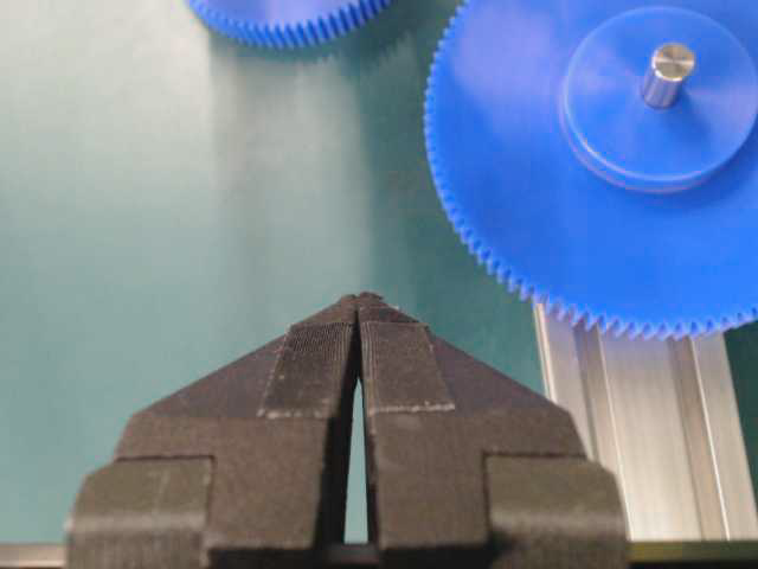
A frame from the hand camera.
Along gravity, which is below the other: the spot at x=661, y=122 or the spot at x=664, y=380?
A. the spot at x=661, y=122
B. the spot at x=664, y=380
B
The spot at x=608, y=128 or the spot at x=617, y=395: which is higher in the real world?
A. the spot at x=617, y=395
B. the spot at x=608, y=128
B
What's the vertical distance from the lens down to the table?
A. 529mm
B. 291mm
B
